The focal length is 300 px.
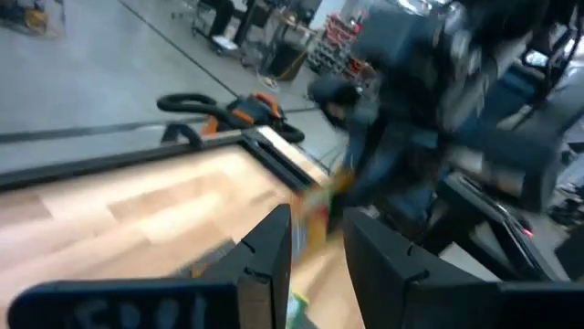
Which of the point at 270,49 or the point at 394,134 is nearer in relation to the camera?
the point at 394,134

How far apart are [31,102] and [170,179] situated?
1796 mm

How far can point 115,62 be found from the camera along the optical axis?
2528 millimetres

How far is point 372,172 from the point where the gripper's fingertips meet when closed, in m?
0.105

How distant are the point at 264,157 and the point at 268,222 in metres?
0.584

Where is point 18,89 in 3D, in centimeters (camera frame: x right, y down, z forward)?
(-160.4, -45.4, 170.0)

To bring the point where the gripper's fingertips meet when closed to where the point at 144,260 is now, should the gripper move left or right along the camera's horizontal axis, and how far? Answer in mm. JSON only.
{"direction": "left", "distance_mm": 188}

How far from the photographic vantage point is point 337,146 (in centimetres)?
360.2

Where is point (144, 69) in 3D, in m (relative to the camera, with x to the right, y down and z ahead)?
(-1.380, -0.894, 2.698)

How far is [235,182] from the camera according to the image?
562mm

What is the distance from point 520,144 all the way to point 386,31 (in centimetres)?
10.1

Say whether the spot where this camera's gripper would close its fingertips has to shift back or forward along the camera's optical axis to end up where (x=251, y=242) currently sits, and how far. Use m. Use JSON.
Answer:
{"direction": "back", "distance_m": 0.034}

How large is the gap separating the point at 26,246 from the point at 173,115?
7.241 ft

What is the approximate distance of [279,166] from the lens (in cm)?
66.9

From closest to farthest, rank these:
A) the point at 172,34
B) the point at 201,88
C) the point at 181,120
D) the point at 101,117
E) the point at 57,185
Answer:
the point at 57,185 < the point at 101,117 < the point at 181,120 < the point at 201,88 < the point at 172,34

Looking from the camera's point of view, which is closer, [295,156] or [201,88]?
[295,156]

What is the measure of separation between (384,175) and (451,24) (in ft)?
0.317

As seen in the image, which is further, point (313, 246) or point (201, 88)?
point (201, 88)

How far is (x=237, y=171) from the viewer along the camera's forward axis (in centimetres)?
59.6

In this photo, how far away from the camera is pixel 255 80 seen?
4.115 meters

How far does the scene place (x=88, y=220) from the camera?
1.150 ft

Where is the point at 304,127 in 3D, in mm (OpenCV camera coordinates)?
(117, -477, 3559)

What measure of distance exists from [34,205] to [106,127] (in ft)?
5.693

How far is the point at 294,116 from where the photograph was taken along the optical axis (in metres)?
3.671

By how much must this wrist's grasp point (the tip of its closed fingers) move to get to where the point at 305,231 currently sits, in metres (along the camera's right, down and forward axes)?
(-0.003, 0.023, 0.084)

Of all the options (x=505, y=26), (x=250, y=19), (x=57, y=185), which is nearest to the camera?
(x=505, y=26)

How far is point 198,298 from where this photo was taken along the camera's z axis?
1.41 inches
